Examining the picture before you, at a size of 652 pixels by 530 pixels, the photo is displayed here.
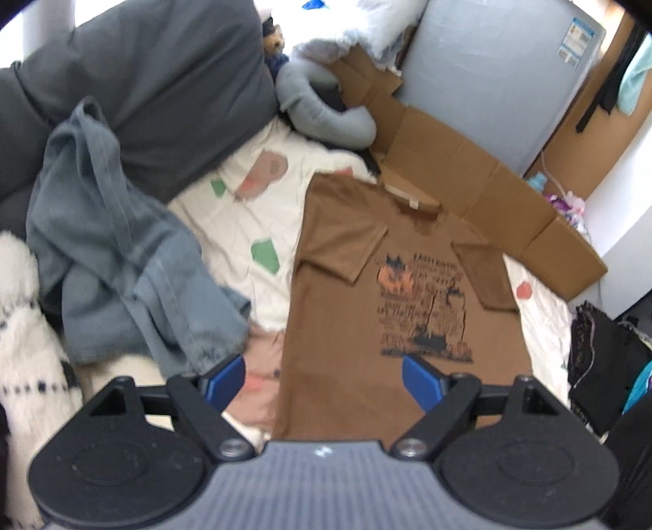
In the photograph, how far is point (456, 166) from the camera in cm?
73.5

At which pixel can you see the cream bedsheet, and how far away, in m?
(245, 211), 0.570 m

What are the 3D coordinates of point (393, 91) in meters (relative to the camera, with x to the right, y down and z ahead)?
(0.197, -0.537, 0.686)

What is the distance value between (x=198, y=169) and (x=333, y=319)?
410 millimetres

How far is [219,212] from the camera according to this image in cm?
56.1

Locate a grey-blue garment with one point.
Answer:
[118, 260]

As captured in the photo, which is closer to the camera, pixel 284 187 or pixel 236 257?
pixel 236 257

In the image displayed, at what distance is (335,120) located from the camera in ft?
2.08

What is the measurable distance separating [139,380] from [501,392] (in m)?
0.42

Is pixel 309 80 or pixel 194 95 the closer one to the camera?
pixel 194 95

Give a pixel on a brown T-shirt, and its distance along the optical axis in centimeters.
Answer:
(338, 293), 52.4 centimeters

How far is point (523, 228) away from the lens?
2.283ft

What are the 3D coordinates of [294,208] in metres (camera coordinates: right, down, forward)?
(-0.056, -0.159, 0.604)

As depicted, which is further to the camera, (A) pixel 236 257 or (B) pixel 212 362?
(A) pixel 236 257

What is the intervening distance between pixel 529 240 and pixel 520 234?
3.2 centimetres

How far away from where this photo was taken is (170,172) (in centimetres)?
49.7

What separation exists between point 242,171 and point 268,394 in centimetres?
46.7

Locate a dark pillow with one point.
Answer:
(170, 89)

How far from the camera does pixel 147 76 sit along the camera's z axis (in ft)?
1.10

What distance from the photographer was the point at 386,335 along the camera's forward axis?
500 millimetres

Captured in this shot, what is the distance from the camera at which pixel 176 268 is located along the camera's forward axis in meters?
0.38
